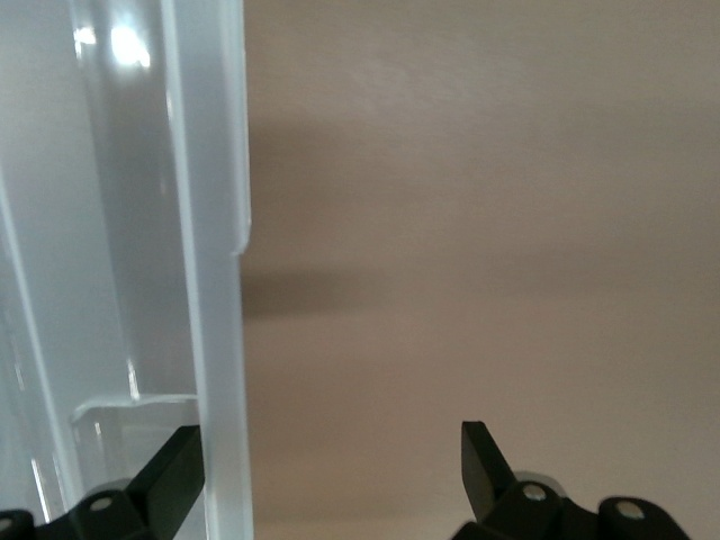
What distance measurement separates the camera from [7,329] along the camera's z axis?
0.25 m

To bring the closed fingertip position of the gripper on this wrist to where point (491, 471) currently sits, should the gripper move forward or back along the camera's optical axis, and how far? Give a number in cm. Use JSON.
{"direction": "back", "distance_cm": 4.9}

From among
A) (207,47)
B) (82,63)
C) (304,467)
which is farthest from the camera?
(304,467)

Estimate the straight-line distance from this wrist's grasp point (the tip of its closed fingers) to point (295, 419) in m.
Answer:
0.20

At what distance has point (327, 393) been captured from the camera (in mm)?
348

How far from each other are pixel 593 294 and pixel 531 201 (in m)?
0.10

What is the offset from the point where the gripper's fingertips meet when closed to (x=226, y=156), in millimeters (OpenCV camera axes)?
(-43, -105, 7)

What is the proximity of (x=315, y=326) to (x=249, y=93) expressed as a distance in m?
0.17

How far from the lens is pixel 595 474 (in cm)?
40.3

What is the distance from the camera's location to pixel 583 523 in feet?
0.33

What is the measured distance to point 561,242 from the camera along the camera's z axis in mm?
321

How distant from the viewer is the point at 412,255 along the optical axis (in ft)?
1.03

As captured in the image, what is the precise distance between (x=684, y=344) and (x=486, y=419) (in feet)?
0.58

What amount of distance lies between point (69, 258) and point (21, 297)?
0.119 ft

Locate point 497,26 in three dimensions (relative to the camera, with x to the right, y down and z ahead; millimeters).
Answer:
(84, -152, 268)

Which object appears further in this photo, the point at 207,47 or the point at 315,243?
the point at 315,243

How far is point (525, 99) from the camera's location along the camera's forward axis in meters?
0.28

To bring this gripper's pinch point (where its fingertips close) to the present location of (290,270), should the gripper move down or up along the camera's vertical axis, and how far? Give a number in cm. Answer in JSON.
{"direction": "up", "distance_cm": 6.1}

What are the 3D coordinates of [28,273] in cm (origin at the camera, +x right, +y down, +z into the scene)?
(-19.5, 0.1, 25.1)

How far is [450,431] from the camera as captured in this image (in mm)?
371

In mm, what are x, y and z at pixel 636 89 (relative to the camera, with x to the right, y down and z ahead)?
(182, -122, 287)

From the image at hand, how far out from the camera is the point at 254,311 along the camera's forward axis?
319mm

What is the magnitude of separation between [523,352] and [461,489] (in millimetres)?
147

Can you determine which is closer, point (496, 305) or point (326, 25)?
point (326, 25)

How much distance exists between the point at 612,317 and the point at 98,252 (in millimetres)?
371

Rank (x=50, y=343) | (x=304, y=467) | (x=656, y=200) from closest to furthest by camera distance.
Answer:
(x=50, y=343)
(x=656, y=200)
(x=304, y=467)

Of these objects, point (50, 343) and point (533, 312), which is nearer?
point (50, 343)
